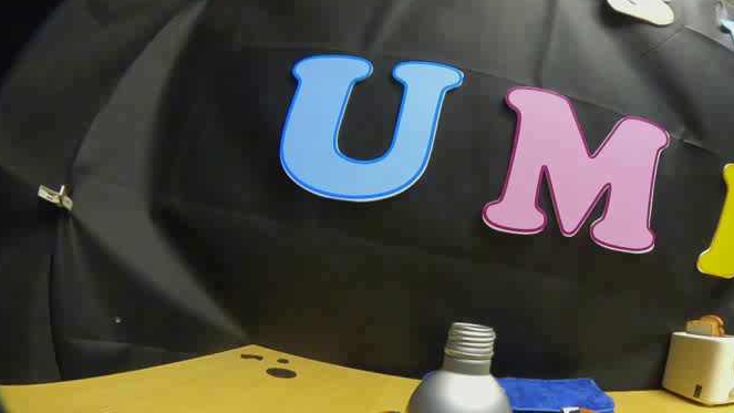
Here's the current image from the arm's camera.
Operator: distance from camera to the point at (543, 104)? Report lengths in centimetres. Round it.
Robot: The point at (543, 104) sits about 66 centimetres away.
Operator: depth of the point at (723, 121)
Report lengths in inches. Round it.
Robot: Its depth is about 21 inches.
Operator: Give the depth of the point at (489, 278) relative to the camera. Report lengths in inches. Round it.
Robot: Looks like 24 inches.
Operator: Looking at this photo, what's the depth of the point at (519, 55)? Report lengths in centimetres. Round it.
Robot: 69 centimetres from the camera.
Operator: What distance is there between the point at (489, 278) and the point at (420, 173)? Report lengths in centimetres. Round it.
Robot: Around 26 centimetres.
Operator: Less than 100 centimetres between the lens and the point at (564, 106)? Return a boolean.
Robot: True
